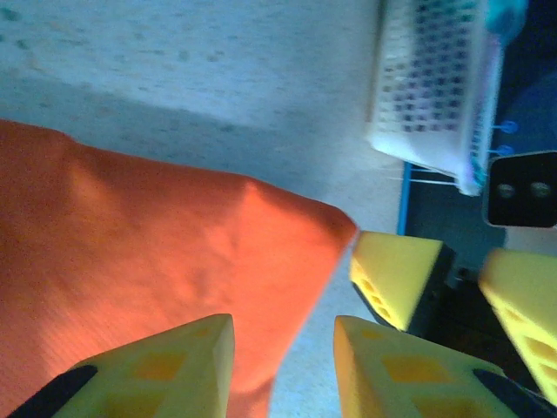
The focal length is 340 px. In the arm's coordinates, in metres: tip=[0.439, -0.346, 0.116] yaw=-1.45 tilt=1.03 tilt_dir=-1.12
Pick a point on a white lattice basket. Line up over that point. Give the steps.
White lattice basket: at (435, 78)
Where the gripper would land: (117, 273)
Offset right in the picture ≈ 0.284 m
Offset up in the picture ≈ 0.110 m
Picture right, in the arm's axes = (cos(yaw), sin(yaw)) = (cos(-1.45), sin(-1.45)) = (0.121, -0.993)
Picture up, in the arm's axes = (-sin(yaw), cos(yaw)) = (0.993, 0.121)
Move = offset right × picture right + offset up × picture up = 0.284 × (0.121, -0.993) + 0.110 × (0.993, 0.121) = (0.144, -0.269) m
Goal = tip + move = (0.439, -0.346) + (0.144, -0.269) = (0.583, -0.615) m
Distance to move = √(0.144² + (-0.269)²) = 0.305 m
Already lined up (within 0.02 m)? 0.305 ≥ 0.02, so no
